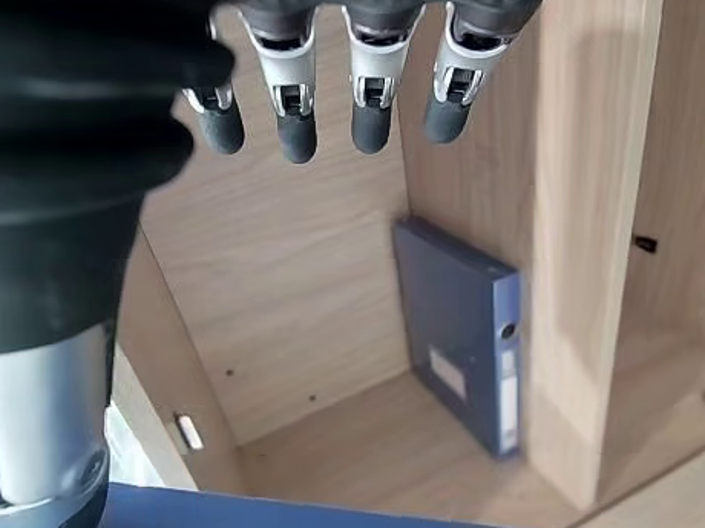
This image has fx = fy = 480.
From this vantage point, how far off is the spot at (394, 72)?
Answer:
17.4 cm
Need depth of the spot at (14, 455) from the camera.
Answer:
6.4 cm
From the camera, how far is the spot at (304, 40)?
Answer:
13.5 cm
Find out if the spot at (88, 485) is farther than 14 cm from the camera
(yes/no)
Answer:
no
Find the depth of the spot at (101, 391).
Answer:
7.5 cm
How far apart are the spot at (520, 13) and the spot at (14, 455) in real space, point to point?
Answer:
12.9 cm
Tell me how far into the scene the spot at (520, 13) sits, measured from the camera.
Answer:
11.4 cm
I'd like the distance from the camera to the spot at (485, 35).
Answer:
13.6 cm
